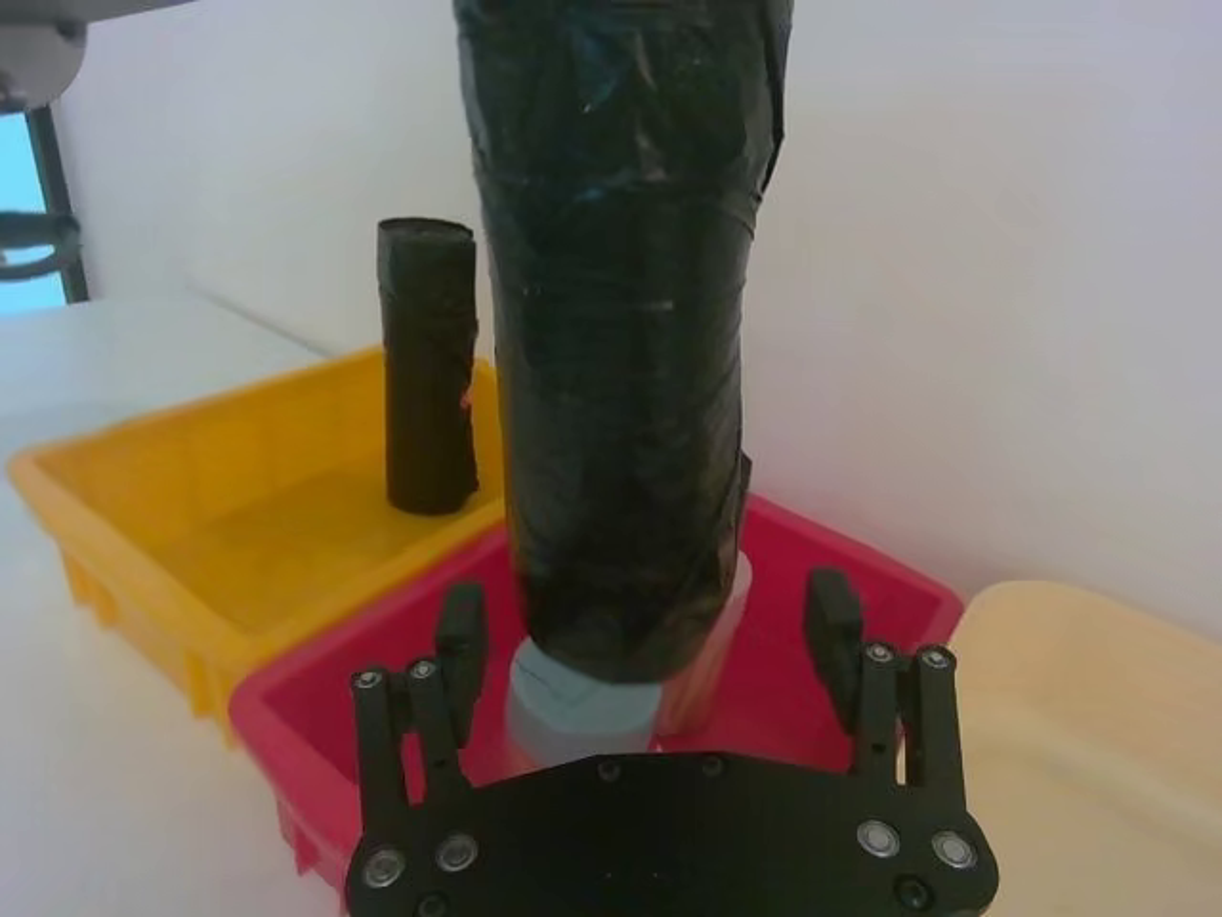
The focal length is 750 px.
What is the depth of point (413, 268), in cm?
35.7
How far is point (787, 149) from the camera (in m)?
0.35
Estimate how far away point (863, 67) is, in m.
0.32
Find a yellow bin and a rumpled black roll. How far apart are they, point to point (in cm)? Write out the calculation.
Yellow bin: at (174, 497), depth ~ 38.3 cm
Rumpled black roll: at (430, 365), depth ~ 38.4 cm
Offset across the image ~ 14.8 cm
Depth offset = 38.4 - 38.3 = 0.1 cm
Straight-line distance = sqrt(offset across the image**2 + depth offset**2) = sqrt(14.8**2 + 0.1**2) = 14.8 cm
